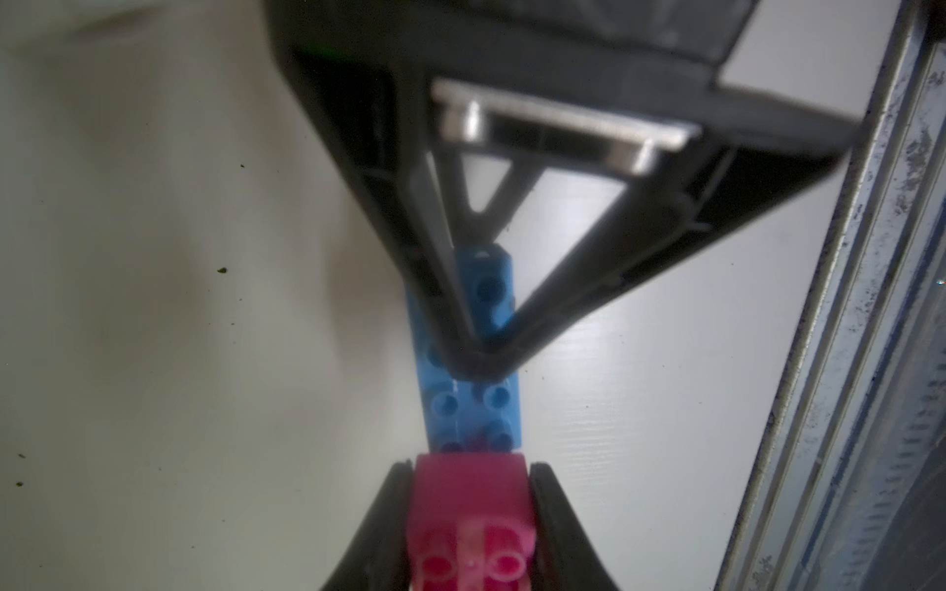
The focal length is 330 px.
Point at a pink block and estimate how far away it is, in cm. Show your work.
Pixel: (471, 520)
Opposite edges: (407, 522), (534, 522)
Size in pixels = 534 - 407 = 127 px
Real size ≈ 2.8 cm
Distance = focal length · real size / size in pixels = 330 · 2.8 / 127 = 7.3 cm
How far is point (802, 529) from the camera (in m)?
0.251
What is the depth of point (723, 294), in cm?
18.8
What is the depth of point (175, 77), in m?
0.130
